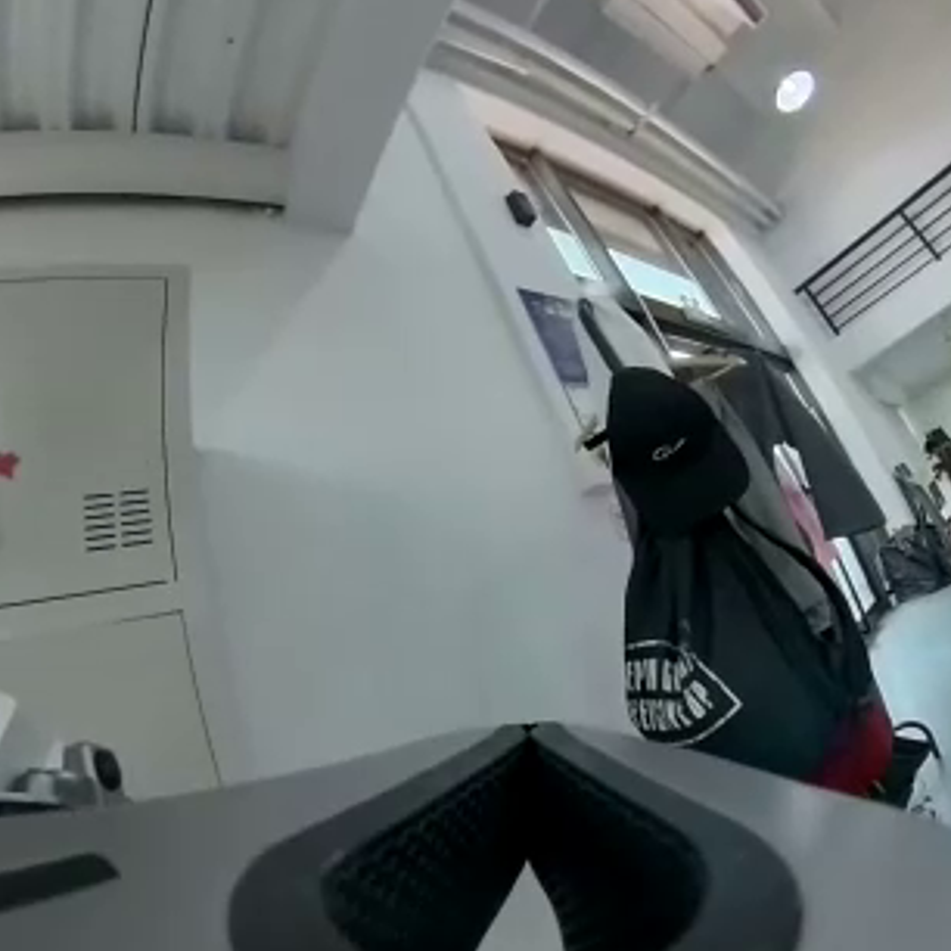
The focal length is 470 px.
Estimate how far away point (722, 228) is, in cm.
489.7
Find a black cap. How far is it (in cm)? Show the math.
Location: (679, 467)
Edge pixels: (621, 370), (709, 517)
Span in the image = sqrt((709 - 621)^2 + (517 - 370)^2) = 171 px
True span ≈ 24.9 cm
Depth = focal length * true span / span in the image = 470 * 24.9 / 171 = 68.4 cm
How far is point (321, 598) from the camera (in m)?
0.88
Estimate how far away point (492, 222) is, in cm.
186.2
